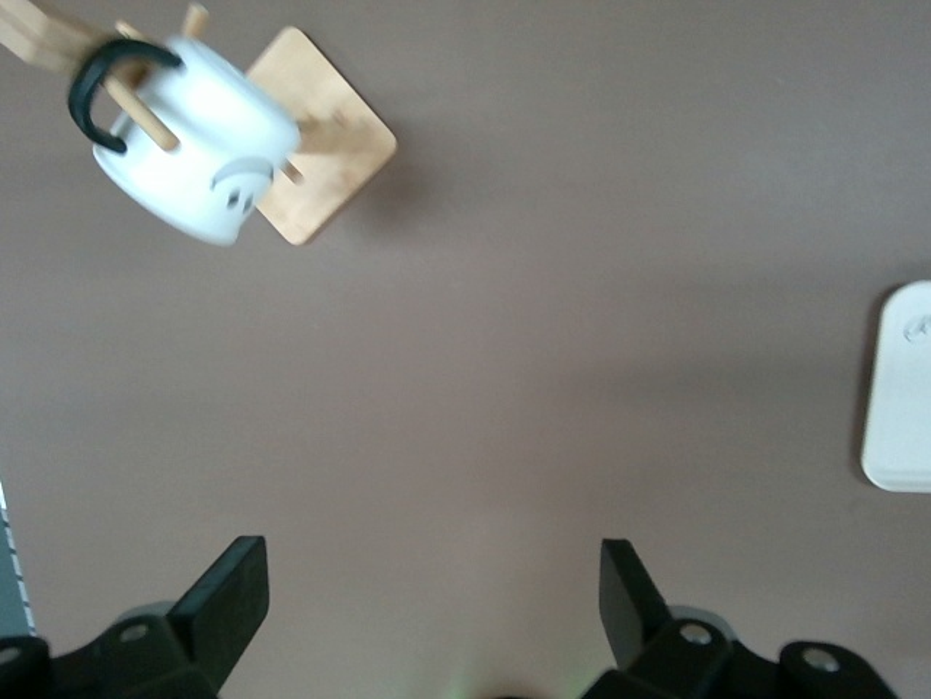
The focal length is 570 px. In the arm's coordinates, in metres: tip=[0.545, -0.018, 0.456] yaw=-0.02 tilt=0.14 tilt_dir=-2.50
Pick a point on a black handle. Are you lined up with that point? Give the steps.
Black handle: pixel (118, 50)
Going straight down, the gripper lands at: (506, 340)
Gap right in the picture ≈ -0.182 m
Gap up in the picture ≈ 0.198 m
Picture right, in the arm's axes = (cos(yaw), sin(yaw)) = (cos(-0.02), sin(-0.02)) = (1.000, -0.020)
Picture up, in the arm's axes = (-sin(yaw), cos(yaw)) = (0.020, 1.000)
Move = gap right × picture right + gap up × picture up = -0.182 × (1.000, -0.020) + 0.198 × (0.020, 1.000) = (-0.178, 0.202) m
Goal = tip + move = (0.545, -0.018) + (-0.178, 0.202) = (0.367, 0.184) m
Distance to move = √((-0.178)² + 0.202²) = 0.269 m
Lined up (within 0.02 m)? 0.269 ≥ 0.02, so no
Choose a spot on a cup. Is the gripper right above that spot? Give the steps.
Cup: pixel (205, 185)
Going straight down, the gripper lands at: (506, 340)
Gap right in the picture ≈ -0.161 m
Gap up in the picture ≈ 0.134 m
Picture right, in the arm's axes = (cos(yaw), sin(yaw)) = (cos(-0.02), sin(-0.02)) = (1.000, -0.020)
Picture up, in the arm's axes = (-sin(yaw), cos(yaw)) = (0.020, 1.000)
Move = gap right × picture right + gap up × picture up = -0.161 × (1.000, -0.020) + 0.134 × (0.020, 1.000) = (-0.158, 0.137) m
Goal = tip + move = (0.545, -0.018) + (-0.158, 0.137) = (0.387, 0.119) m
Distance to move = √((-0.158)² + 0.137²) = 0.209 m
Lined up (within 0.02 m)? 0.209 ≥ 0.02, so no
